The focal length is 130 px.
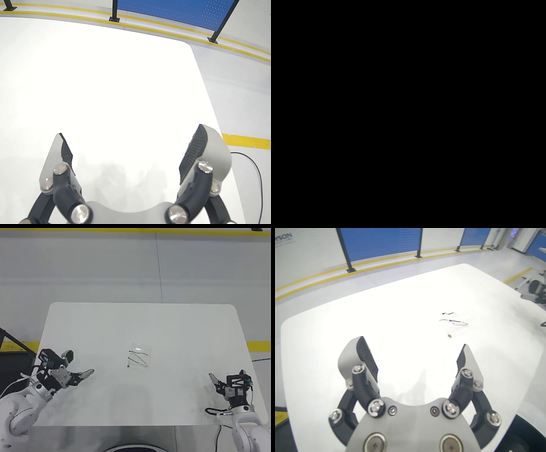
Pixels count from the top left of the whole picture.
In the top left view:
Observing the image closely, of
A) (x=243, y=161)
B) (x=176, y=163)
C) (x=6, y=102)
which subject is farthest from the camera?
(x=243, y=161)

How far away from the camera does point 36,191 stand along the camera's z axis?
0.148 metres

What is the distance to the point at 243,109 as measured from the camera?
1320mm

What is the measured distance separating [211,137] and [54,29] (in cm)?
46.8

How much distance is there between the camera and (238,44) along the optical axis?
209.3 cm

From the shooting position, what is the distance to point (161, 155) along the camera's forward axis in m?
0.195

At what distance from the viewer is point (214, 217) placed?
7.1cm

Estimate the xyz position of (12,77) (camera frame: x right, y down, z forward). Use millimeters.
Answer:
(-237, -66, 249)

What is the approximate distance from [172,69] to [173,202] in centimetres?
28.1

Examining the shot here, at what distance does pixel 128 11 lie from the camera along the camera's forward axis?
1.685 metres

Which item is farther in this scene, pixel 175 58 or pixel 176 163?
pixel 175 58

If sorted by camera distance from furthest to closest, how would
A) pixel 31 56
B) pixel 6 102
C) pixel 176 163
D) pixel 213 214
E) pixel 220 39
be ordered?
pixel 220 39 → pixel 31 56 → pixel 6 102 → pixel 176 163 → pixel 213 214

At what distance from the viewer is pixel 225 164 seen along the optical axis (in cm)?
7.6

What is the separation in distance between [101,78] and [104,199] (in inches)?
8.55

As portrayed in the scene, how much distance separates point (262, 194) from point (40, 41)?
148.4 centimetres

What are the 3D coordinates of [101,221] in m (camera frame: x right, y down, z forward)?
(-0.014, 0.046, 0.053)

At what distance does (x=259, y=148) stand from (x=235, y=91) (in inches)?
25.64

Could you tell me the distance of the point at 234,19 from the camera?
6.000ft

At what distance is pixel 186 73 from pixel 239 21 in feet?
7.718

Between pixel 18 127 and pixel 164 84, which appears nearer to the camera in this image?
pixel 18 127

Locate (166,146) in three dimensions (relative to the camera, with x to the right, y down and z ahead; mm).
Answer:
(47, 55, 205)

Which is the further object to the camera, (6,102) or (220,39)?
(220,39)

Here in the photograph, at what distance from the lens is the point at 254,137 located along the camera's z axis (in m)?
1.155
